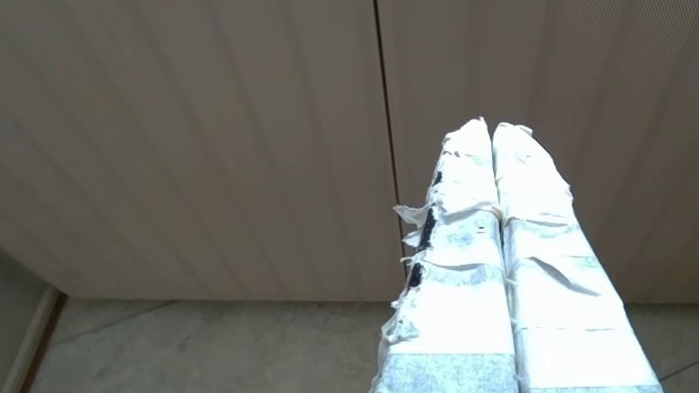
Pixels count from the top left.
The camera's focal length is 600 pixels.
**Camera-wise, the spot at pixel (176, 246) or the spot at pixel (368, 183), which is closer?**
the spot at pixel (368, 183)

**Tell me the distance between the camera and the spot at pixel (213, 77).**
about 16.4 inches

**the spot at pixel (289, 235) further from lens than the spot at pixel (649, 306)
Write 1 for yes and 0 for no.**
0

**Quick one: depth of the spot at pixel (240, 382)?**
about 30.1 inches

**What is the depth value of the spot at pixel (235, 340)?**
about 31.3 inches

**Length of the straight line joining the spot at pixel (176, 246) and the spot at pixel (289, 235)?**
about 5.0 inches

